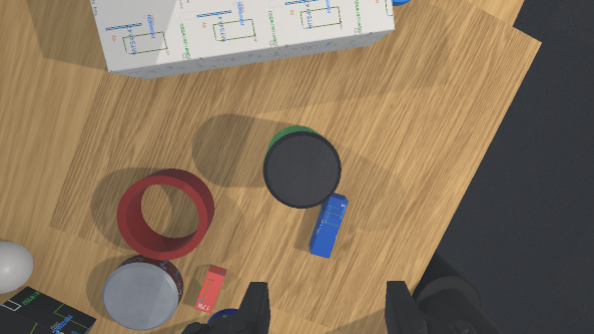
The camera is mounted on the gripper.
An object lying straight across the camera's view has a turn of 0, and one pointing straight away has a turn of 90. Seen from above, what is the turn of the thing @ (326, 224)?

Roughly 73°.

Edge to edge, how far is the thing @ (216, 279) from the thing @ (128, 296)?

Roughly 18 mm.

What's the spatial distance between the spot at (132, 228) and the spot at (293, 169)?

Roughly 204 mm.

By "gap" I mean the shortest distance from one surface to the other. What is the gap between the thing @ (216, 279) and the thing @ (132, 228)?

Roughly 35 mm.

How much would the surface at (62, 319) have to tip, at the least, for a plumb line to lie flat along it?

Roughly 0°.

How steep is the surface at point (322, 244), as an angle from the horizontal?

Roughly 0°.

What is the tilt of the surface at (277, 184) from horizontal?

Roughly 0°.

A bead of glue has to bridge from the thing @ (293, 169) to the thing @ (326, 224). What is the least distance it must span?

Roughly 18 mm.

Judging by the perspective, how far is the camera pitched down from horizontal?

Roughly 81°.

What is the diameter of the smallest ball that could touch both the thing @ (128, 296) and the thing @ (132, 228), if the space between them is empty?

Roughly 15 mm.

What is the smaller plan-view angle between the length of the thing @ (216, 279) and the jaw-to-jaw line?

Roughly 67°.

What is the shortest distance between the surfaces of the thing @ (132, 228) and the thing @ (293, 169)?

Roughly 75 mm.

